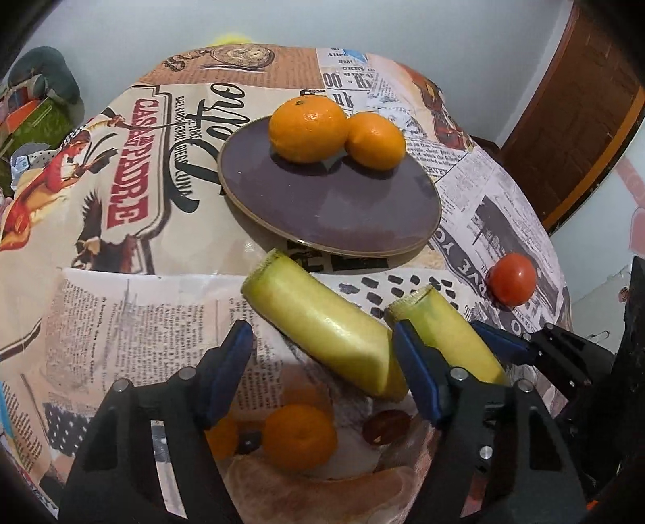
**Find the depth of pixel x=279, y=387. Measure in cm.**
Roughly 12.2 cm

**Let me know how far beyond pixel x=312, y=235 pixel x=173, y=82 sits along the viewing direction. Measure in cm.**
Roughly 11.3 cm

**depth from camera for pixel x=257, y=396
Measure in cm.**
Roughly 11.7 cm

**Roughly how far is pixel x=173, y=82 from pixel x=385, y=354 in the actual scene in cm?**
Roughly 45.5 cm

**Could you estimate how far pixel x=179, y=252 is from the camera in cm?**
Roughly 14.9 cm

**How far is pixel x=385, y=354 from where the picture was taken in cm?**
Roughly 11.7 cm

